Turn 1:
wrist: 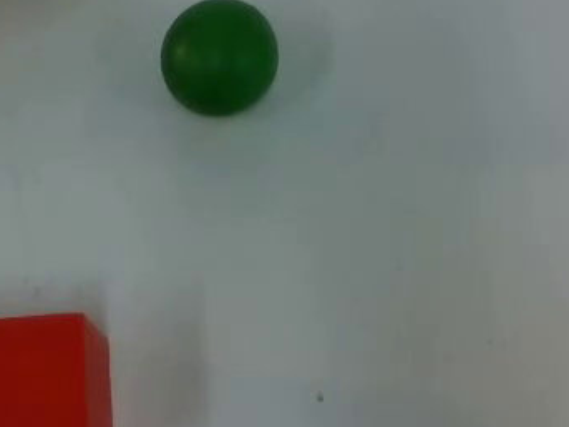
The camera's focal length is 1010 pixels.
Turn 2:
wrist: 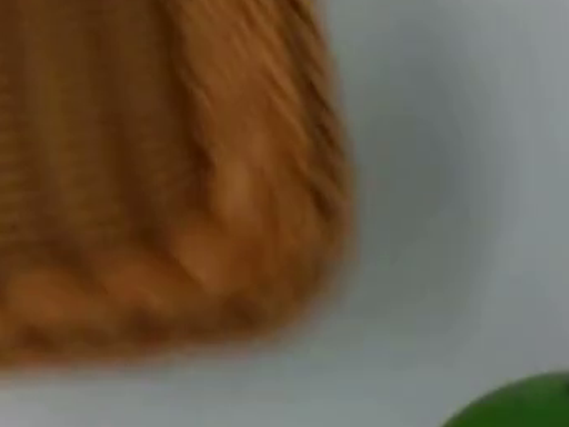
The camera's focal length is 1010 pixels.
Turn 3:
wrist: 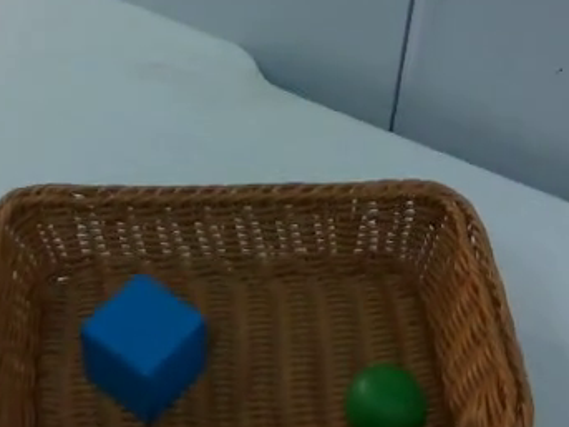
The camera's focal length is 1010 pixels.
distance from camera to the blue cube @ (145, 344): 52.8 centimeters
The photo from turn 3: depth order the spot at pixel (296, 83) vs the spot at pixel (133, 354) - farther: The spot at pixel (296, 83)
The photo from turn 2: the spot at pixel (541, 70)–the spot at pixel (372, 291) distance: 9.0 centimeters
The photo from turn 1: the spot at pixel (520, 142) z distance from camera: 38.9 centimeters
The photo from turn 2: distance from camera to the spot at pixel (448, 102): 31.9 centimeters
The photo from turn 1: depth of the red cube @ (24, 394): 31.0 centimeters
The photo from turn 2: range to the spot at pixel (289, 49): 26.5 centimeters
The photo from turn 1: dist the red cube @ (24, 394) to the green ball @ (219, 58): 13.6 centimeters
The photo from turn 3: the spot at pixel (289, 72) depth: 82.2 centimeters
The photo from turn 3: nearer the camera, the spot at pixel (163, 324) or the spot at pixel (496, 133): The spot at pixel (163, 324)
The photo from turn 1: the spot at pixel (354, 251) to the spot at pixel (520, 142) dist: 7.5 centimeters
